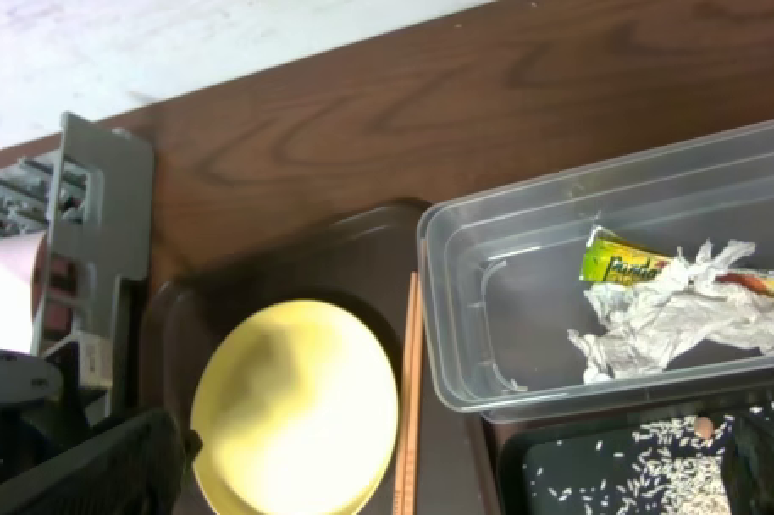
Q1. Tell me whether the jaws would still fall short of the yellow plate at pixel 293,414 once pushed 100 mm along their axis.
1: Yes
2: No
A1. 1

Q2. fingers to the dark serving tray at pixel 346,266 how far
1: 586 mm
2: 393 mm
3: 872 mm
A2. 2

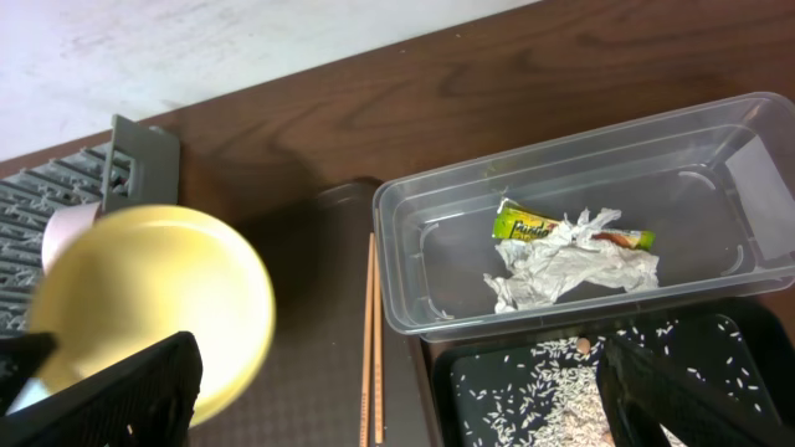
Q3. Tell me whether the jaws would still fall short of the yellow plate at pixel 162,273 once pushed 100 mm along their axis.
1: Yes
2: No
A3. 1

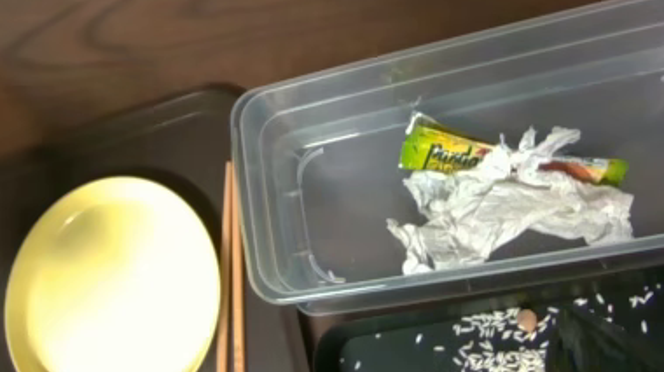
Q4. Tell me whether the jaws would still fall short of the yellow plate at pixel 112,290 once pushed 200 mm along their axis.
1: Yes
2: No
A4. 1

